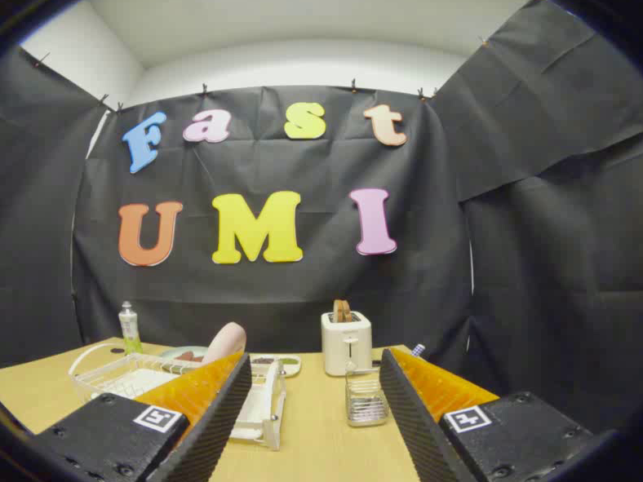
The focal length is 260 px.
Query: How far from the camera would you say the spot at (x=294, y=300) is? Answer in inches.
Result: 36.7 inches.
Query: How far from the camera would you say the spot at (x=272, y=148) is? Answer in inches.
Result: 41.4 inches.
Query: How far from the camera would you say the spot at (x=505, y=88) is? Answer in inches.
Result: 25.0 inches.
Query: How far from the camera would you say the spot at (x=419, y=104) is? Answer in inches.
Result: 46.0 inches.
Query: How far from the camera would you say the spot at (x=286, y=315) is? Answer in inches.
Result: 36.1 inches.
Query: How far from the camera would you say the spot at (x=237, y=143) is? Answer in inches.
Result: 40.8 inches.
